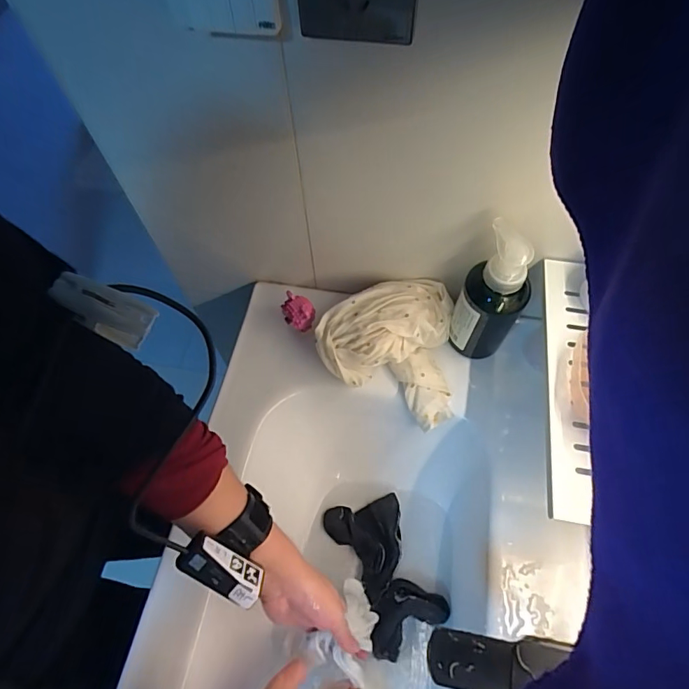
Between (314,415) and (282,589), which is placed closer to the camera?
(282,589)

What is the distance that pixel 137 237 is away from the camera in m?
0.606

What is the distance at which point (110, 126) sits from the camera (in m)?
0.463

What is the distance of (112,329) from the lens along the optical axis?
0.279m

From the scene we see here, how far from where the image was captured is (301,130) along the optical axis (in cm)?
45.1

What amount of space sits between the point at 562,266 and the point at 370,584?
0.448 m

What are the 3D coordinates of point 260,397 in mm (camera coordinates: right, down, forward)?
(-108, 68, 588)

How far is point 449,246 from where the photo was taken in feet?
1.774

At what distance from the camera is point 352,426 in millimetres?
608

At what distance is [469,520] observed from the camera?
0.593m

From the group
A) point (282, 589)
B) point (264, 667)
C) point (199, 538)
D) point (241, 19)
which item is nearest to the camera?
point (241, 19)

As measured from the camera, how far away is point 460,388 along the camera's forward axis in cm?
58.4

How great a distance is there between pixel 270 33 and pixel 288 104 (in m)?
0.060

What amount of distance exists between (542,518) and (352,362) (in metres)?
0.272

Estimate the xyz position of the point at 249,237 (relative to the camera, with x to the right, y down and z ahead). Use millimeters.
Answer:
(-117, -132, 564)

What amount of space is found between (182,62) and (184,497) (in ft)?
1.204

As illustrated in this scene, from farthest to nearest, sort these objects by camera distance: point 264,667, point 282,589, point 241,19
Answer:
point 264,667 → point 282,589 → point 241,19

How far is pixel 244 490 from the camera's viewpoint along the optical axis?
0.439m

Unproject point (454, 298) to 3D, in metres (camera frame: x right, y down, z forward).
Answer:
(0.140, -0.059, 0.580)

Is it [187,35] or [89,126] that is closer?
[187,35]

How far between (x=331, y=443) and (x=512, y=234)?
0.345 m

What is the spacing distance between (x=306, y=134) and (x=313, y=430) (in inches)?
14.17

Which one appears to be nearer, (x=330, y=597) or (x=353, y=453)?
(x=330, y=597)
